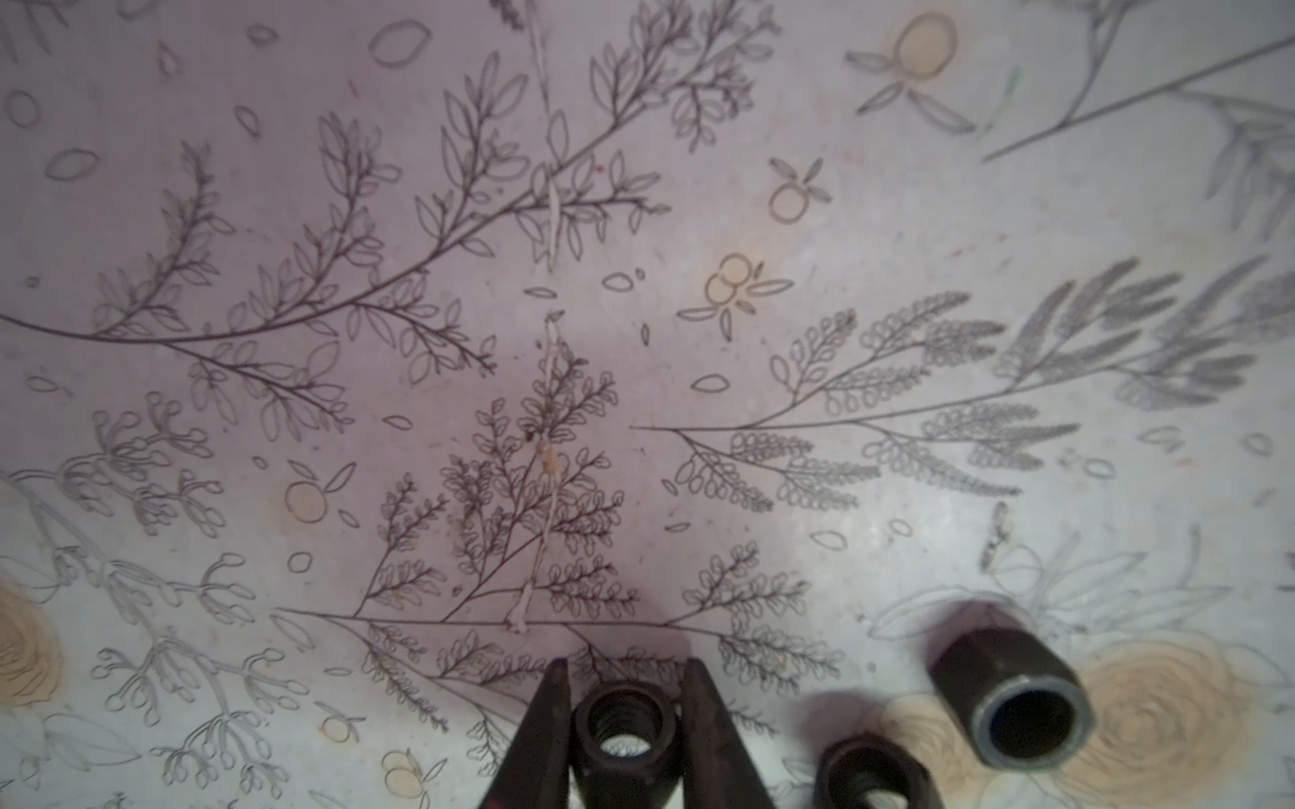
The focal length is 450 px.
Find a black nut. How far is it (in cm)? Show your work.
Pixel: (1009, 689)
Edges: (962, 729), (1066, 666)
Apparent size = √((1066 - 962)² + (729 - 666)²) = 122 px
Real size ≈ 2.1 cm
Distance from the camera = focal length · real size / apparent size = 450 · 2.1 / 122 = 7.7 cm
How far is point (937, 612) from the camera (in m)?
0.09
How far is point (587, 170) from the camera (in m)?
0.08
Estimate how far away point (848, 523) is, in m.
0.09
